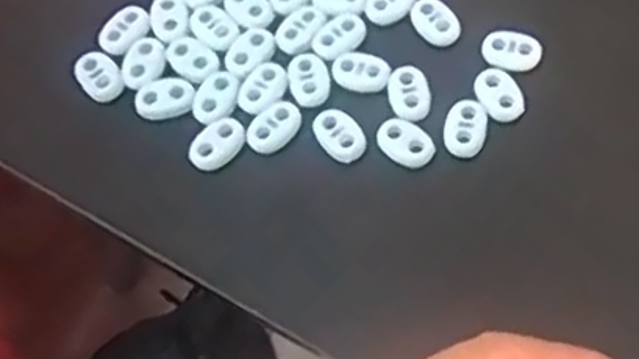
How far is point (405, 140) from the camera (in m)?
0.326
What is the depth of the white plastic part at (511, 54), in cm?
34.0
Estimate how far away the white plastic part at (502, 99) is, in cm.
33.3
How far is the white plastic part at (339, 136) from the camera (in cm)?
32.8
